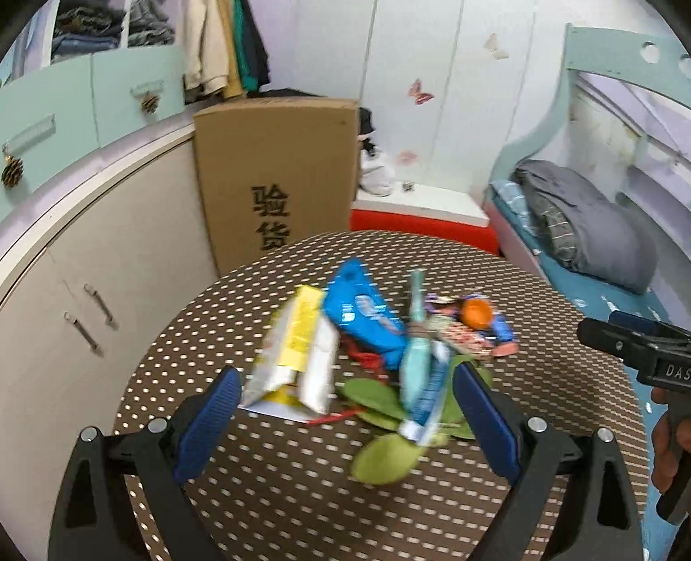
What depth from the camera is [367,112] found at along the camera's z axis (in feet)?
3.480

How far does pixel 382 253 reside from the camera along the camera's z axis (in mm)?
337

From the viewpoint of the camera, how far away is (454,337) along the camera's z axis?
0.233 meters

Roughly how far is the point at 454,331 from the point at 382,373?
8.0cm

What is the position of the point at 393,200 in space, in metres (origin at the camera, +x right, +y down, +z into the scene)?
(0.211, -0.358, 1.182)

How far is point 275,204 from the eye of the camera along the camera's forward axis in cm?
74.4

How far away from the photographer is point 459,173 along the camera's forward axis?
4.377ft

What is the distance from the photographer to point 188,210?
685mm

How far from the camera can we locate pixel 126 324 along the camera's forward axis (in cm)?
46.1

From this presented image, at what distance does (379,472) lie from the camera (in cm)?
14.9

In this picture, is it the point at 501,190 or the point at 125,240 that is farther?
the point at 501,190

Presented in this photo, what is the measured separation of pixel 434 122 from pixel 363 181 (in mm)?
498

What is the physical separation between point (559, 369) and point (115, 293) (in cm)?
74.0

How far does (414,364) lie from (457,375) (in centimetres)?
9.6

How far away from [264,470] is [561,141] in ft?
6.121

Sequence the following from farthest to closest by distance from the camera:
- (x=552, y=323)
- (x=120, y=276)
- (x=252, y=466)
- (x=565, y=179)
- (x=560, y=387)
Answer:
(x=565, y=179) → (x=120, y=276) → (x=552, y=323) → (x=560, y=387) → (x=252, y=466)

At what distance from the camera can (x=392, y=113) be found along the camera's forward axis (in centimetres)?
116.0

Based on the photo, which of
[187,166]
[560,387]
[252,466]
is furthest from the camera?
[187,166]

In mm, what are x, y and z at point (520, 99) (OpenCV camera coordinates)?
(907, -960, 993)

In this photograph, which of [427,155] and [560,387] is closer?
[560,387]

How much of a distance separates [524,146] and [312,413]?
1.625 m

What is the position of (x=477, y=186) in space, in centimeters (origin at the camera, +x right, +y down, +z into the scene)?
(74.0, -53.6, 137.3)

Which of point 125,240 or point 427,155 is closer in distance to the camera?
point 125,240
